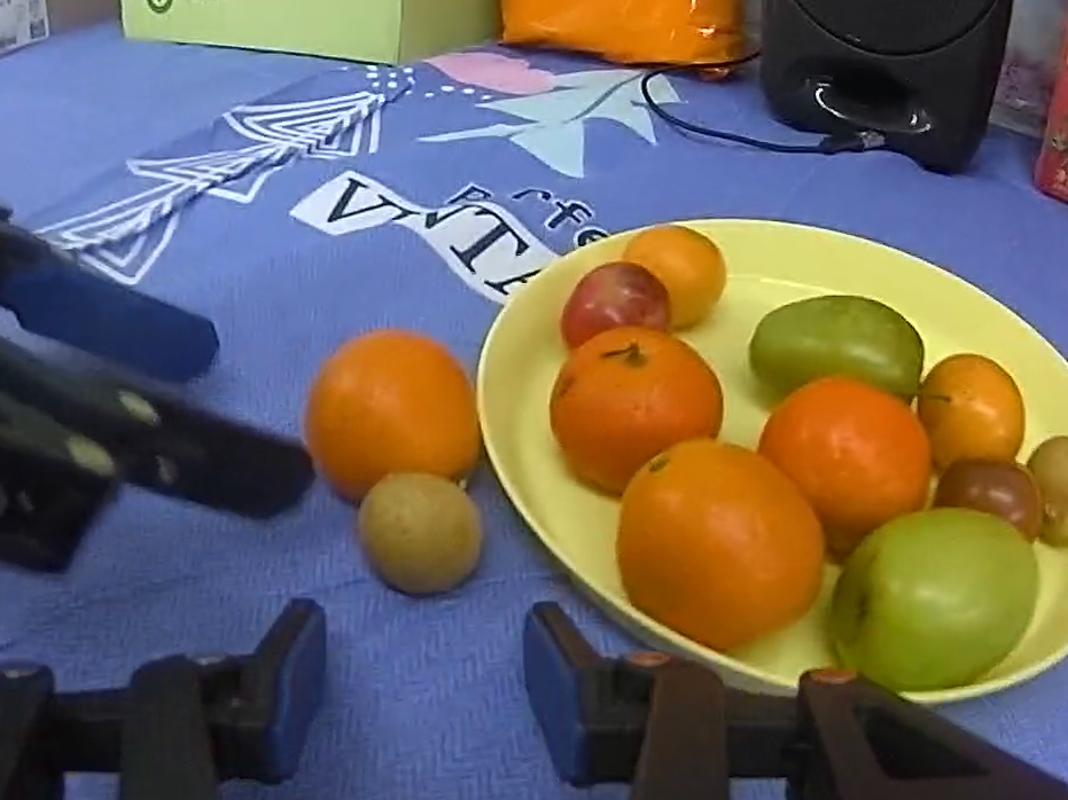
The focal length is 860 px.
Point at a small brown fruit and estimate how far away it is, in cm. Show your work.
Position in the image: (420, 534)
Opposite edges: (359, 534), (483, 534)
Span in pixels = 483 − 359 = 124 px
Physical span ≈ 2.6 cm
Distance = focal length × physical span ÷ span in pixels = 860 × 2.6 ÷ 124 = 18.0 cm
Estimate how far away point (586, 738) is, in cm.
8.9
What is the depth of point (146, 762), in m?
0.071
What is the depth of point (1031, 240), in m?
0.297
